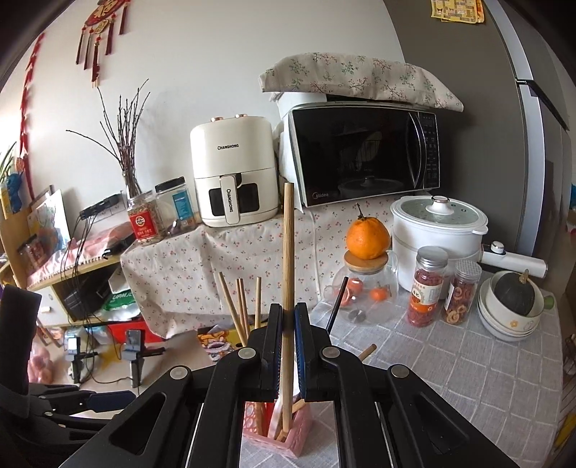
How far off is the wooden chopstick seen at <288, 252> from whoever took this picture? roughly 12.6 cm
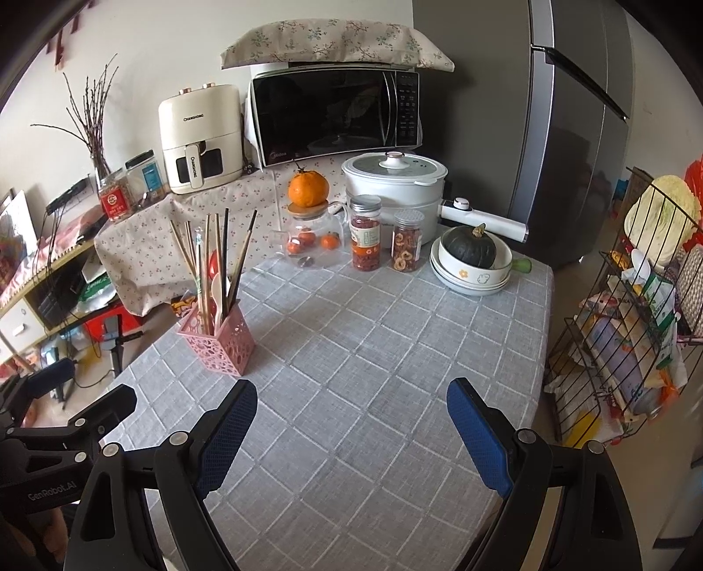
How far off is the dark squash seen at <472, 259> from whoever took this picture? roughly 44.0 cm
